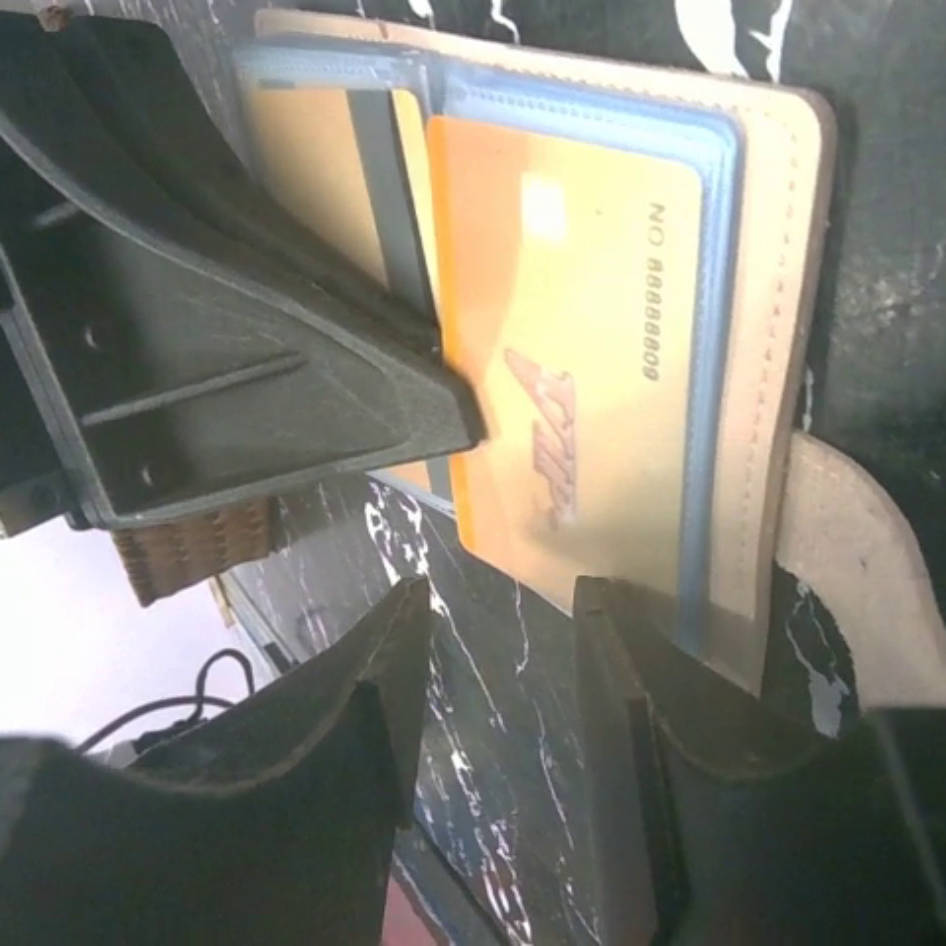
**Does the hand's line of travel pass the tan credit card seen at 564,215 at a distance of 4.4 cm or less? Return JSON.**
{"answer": false}

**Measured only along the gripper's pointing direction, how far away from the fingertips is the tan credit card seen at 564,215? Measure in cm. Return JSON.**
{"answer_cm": 2.4}

